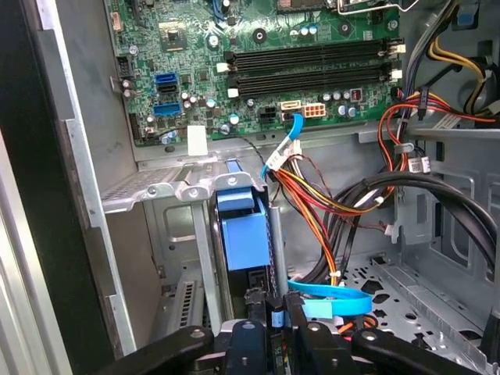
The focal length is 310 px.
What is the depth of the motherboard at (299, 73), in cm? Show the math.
True size ≈ 23.9 cm
Opposite edges: (118, 73), (399, 73)
Size in the image = 399 - 118 = 281 px
Depth = focal length * true size / size in the image = 310 * 23.9 / 281 = 26.4 cm
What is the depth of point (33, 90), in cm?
11.2
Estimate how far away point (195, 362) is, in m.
0.100
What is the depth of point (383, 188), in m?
0.262
